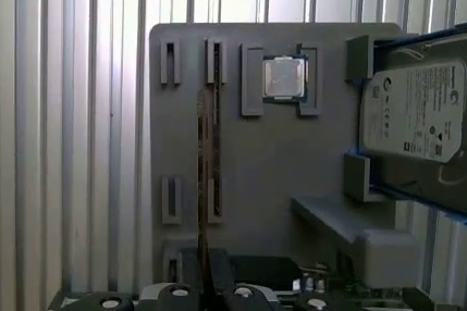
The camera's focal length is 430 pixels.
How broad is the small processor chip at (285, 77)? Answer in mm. ~33 mm
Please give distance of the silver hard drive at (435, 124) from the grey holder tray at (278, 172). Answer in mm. ~127 mm
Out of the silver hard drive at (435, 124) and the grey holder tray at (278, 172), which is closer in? the silver hard drive
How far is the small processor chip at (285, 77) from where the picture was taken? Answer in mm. ~341 mm
